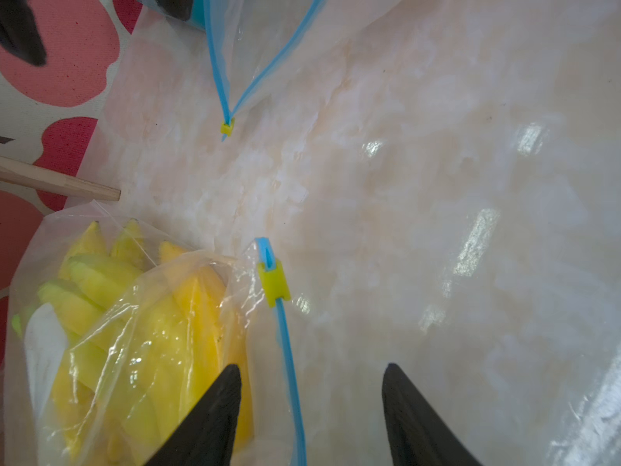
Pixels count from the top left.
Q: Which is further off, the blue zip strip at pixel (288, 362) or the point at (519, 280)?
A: The blue zip strip at pixel (288, 362)
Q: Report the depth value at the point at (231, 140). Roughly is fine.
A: About 0.26 metres
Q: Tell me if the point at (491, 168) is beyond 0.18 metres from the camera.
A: No
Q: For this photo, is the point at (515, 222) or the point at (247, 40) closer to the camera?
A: The point at (515, 222)
